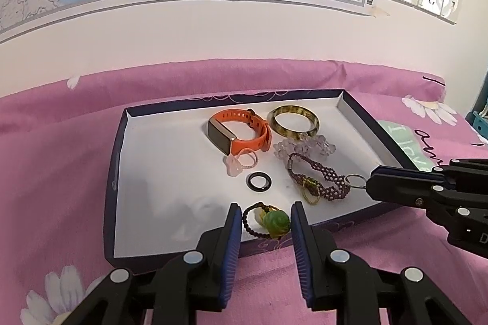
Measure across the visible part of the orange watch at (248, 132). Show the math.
Physical size ≈ 6.8 cm
Edges: (207, 132), (271, 132)
Apparent size = 271 - 207 = 64 px
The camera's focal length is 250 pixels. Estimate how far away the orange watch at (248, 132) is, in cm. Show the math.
Distance = focal length * physical size / apparent size = 250 * 6.8 / 64 = 26.6 cm
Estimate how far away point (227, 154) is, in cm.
25.2
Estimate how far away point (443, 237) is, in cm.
19.9
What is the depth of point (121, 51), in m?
0.292
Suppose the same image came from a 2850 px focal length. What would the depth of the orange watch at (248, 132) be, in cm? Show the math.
Distance = focal length * physical size / apparent size = 2850 * 6.8 / 64 = 302.8 cm
